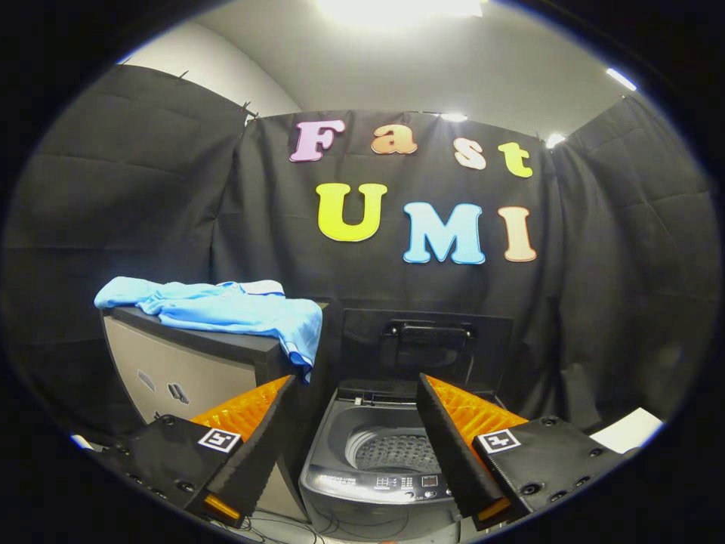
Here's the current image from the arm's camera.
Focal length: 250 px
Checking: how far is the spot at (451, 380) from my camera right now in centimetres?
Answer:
That's 44.3 cm.
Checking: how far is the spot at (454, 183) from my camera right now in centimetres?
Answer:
That's 103.2 cm.
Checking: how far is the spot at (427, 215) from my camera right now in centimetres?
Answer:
That's 102.5 cm.
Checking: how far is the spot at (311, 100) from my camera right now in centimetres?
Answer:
That's 208.3 cm.
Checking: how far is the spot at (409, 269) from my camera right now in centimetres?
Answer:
That's 101.9 cm.
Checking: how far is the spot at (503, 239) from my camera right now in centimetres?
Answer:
That's 96.9 cm.
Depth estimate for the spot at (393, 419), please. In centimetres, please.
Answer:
Estimated at 41.8 cm.
